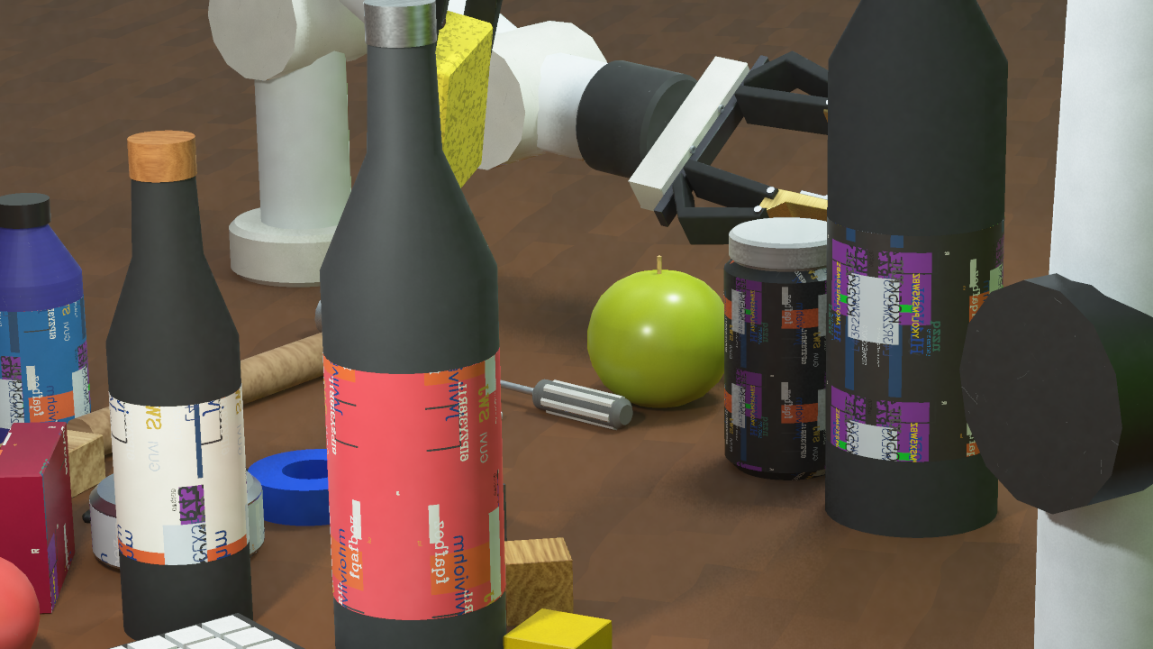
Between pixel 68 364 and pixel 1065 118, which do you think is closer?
pixel 1065 118

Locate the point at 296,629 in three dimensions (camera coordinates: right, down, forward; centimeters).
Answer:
(-12.9, 14.1, 135.4)

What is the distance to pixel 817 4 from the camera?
117.61 inches

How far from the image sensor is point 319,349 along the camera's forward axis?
1726 millimetres

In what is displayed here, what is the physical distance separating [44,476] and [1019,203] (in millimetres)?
975

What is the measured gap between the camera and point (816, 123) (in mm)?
1737

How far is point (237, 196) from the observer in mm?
2200

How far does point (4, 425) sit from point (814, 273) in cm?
45.5

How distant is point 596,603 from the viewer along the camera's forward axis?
4.525 feet

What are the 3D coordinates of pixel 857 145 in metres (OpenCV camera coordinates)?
(0.136, -0.087, 1.418)

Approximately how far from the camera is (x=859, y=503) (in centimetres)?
146.5

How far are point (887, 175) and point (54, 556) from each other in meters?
0.438

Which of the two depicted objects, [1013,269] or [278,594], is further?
[1013,269]

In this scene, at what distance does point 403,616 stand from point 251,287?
72.0 centimetres

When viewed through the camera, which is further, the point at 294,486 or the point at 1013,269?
the point at 1013,269

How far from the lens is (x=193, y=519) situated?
131.9cm

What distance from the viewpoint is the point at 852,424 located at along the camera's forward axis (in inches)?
57.37
